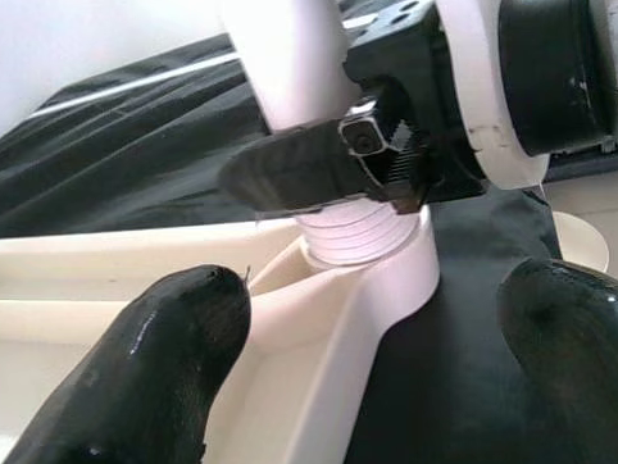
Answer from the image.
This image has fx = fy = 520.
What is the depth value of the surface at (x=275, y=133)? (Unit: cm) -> 18.1cm.
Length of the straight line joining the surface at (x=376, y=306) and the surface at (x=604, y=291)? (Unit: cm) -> 15.0cm.
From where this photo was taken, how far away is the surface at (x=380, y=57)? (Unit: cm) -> 13.4cm.
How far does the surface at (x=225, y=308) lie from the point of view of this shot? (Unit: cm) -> 8.9cm.
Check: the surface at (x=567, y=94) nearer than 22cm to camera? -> Yes.
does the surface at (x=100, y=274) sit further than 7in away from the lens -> Yes.
